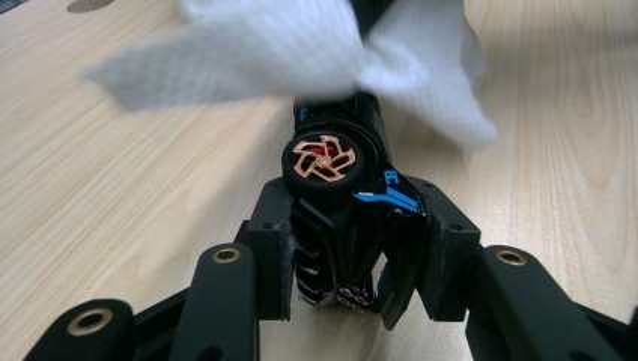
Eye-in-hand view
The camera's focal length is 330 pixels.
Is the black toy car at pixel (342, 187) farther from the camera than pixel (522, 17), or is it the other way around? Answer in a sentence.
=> Of the black toy car at pixel (342, 187) and pixel (522, 17), the more distant from the viewpoint is pixel (522, 17).
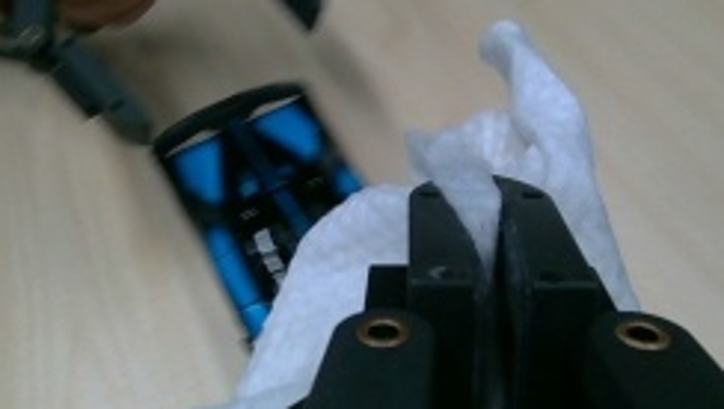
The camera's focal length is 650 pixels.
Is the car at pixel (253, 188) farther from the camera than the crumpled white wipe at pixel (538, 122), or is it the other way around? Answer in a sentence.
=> Of the car at pixel (253, 188) and the crumpled white wipe at pixel (538, 122), the more distant from the viewpoint is the car.
